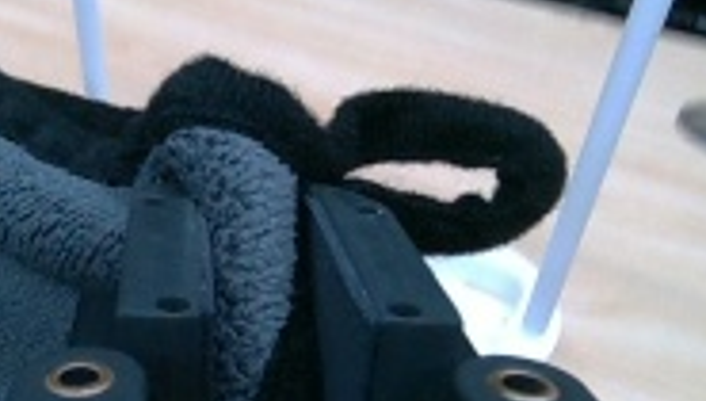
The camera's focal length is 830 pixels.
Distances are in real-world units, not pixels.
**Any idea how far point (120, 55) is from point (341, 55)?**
About 11.2 cm, straight-line.

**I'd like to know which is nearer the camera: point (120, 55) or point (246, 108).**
Point (246, 108) is closer.

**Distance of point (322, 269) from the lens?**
Roughly 8.8 cm.

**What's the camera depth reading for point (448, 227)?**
Its depth is about 10.7 cm.

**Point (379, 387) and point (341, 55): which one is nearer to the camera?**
Point (379, 387), by the look of it.

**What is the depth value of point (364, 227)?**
Roughly 9.1 cm from the viewpoint.

